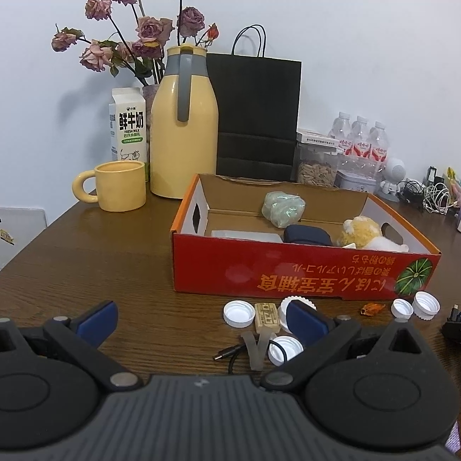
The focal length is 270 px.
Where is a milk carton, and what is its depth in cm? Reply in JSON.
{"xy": [128, 116], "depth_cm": 53.6}
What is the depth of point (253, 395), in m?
0.053
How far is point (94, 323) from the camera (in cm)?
11.2
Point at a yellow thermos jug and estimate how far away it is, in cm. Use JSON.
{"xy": [185, 106], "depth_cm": 42.0}
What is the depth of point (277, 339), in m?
0.210
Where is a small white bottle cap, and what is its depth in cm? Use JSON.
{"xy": [238, 312], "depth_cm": 24.5}
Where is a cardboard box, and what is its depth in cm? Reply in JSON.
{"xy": [208, 265], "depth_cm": 25.4}
